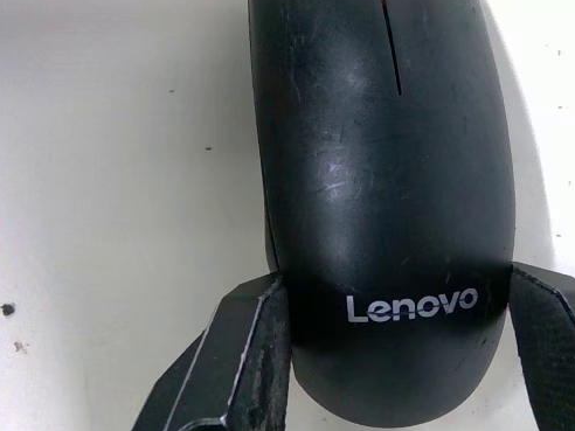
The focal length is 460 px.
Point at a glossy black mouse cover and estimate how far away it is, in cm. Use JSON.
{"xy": [383, 141], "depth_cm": 8.8}
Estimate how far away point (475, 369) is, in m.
0.095
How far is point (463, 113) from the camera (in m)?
0.093
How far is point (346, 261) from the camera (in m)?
0.085
